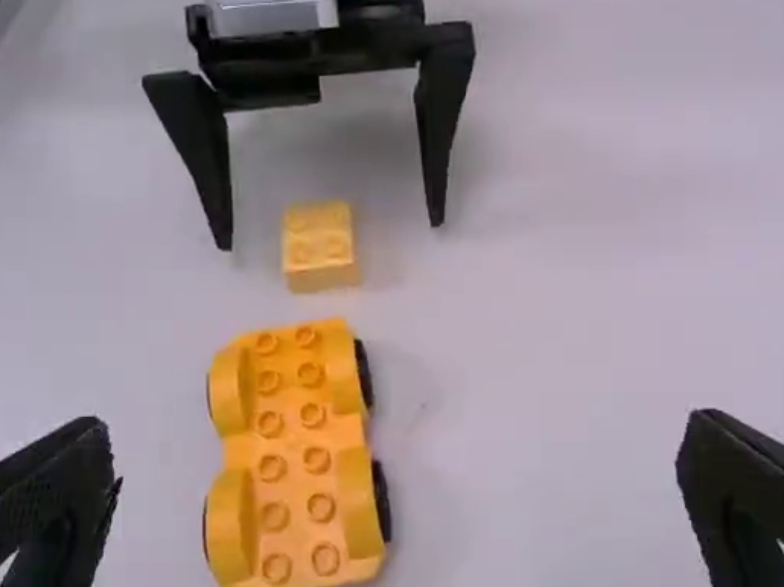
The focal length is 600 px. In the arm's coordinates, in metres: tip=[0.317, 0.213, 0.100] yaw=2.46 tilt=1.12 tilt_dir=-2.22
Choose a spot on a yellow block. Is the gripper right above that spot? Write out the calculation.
Yellow block: pixel (293, 517)
Spot straight below the gripper: (424, 577)
Gap right in the picture ~ -0.043 m
Gap up in the picture ~ 0.015 m
Picture right, in the arm's axes = (cos(yaw), sin(yaw)) = (cos(2.46), sin(2.46)) = (-0.777, 0.630)
Picture up, in the arm's axes = (-sin(yaw), cos(yaw)) = (-0.630, -0.777)
Move = gap right * picture right + gap up * picture up = -0.043 * (-0.777, 0.630) + 0.015 * (-0.630, -0.777) = (0.024, -0.039) m
Target = tip + move = (0.317, 0.213) + (0.024, -0.039) = (0.341, 0.174) m
Distance to move = sqrt(0.024**2 + (-0.039)**2) = 0.046 m
Lined up (within 0.02 m)? 0.046 >= 0.02, so no
